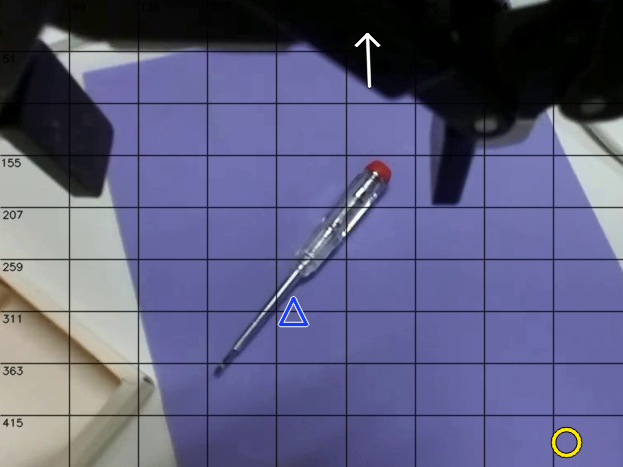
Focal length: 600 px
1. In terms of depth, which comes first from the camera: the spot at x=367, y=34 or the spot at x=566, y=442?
The spot at x=367, y=34, I think.
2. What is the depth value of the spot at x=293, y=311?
12.5 in, roughly.
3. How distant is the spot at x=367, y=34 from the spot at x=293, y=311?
Best guess: 9.6 in.
